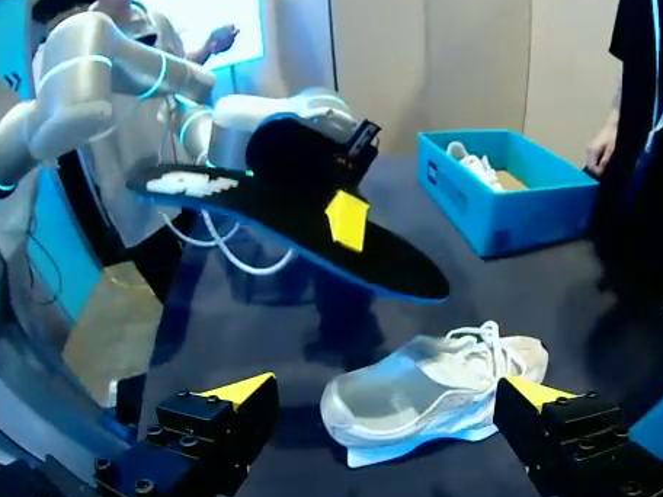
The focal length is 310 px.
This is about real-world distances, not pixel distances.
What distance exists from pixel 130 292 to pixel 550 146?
3340 mm

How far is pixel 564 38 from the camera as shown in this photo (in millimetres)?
1274

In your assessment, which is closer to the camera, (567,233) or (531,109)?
(567,233)

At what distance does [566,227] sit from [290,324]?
1.938 ft

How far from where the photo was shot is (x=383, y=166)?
93.9 centimetres

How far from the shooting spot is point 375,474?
10.92 inches

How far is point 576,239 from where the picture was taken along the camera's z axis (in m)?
0.53

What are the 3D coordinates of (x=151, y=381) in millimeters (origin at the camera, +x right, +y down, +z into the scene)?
(-319, 214, 423)

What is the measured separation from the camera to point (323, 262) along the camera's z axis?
0.17 metres

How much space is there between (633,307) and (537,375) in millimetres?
325

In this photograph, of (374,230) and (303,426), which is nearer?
(374,230)

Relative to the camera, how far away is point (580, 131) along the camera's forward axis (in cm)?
148.3

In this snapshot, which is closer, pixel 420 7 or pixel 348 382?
pixel 348 382

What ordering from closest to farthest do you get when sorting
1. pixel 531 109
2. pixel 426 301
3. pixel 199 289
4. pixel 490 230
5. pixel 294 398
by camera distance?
pixel 426 301, pixel 294 398, pixel 490 230, pixel 199 289, pixel 531 109

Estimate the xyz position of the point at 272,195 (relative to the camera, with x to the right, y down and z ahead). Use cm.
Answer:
(-4.0, -3.6, 20.3)

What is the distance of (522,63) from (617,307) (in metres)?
2.18

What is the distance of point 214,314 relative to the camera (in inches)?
20.84

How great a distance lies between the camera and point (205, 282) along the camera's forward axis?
608 millimetres

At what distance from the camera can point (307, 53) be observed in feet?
5.15

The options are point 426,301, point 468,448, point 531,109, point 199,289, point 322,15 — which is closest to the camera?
point 426,301

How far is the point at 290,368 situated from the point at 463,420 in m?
0.25

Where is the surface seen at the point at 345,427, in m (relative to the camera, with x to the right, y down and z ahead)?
(0.007, 0.163, 0.246)

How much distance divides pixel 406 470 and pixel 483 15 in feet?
7.94
